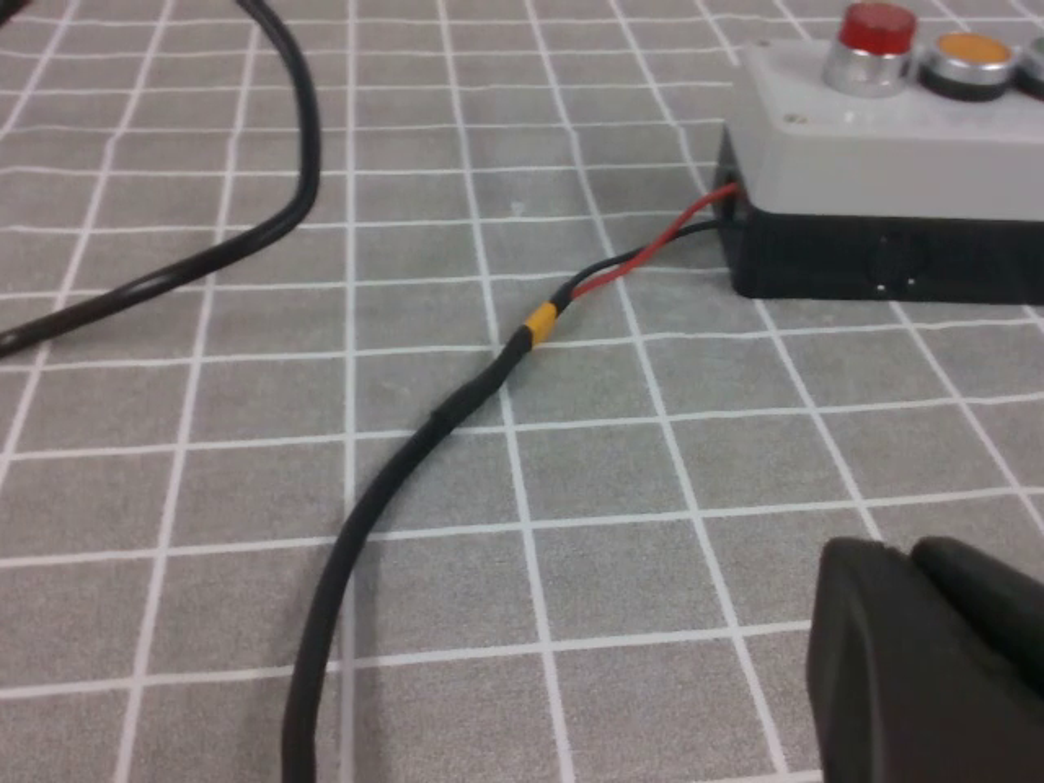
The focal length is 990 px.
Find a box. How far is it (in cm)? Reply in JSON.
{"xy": [889, 157], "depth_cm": 32.2}
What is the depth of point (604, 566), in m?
0.268
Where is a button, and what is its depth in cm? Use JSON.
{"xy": [876, 31], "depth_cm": 32.1}
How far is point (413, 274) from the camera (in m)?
0.366
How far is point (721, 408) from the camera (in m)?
0.316
